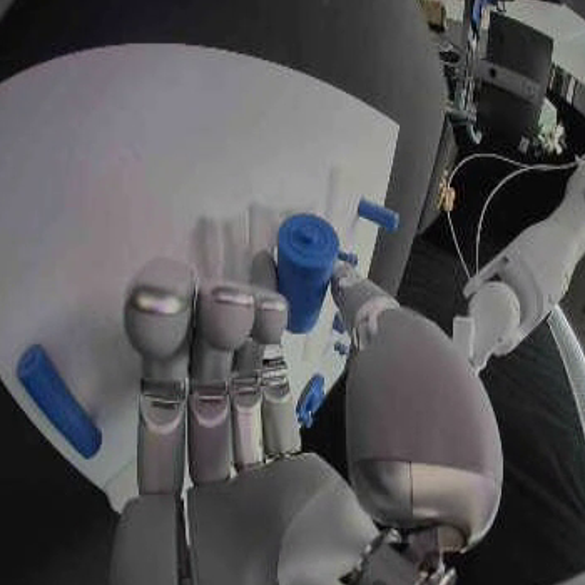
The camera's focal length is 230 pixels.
Operator: From this vantage point, how far off is the surface at (316, 74)?
(a) 506 mm
(b) 256 mm
(c) 130 mm
(d) 66 mm
Robot: c
Operator: From this vantage point, how far off is the surface at (412, 206)?
(a) 2054 mm
(b) 216 mm
(c) 458 mm
(d) 970 mm
Robot: c
Operator: From this vantage point, how far off is the surface at (465, 221)?
(a) 2149 mm
(b) 1273 mm
(c) 3627 mm
Robot: a
Operator: From this vantage point, how far off is the surface at (276, 199)?
(a) 208 mm
(b) 140 mm
Robot: b
Operator: From this vantage point, how far off is the surface at (308, 388)?
(a) 303 mm
(b) 149 mm
Robot: a
Operator: From this vantage point, how far off is the surface at (386, 183)?
(a) 585 mm
(b) 278 mm
Robot: b
Operator: At what distance from the camera does the surface at (370, 107) appear?
(a) 646 mm
(b) 1205 mm
(c) 185 mm
(d) 346 mm
Robot: c
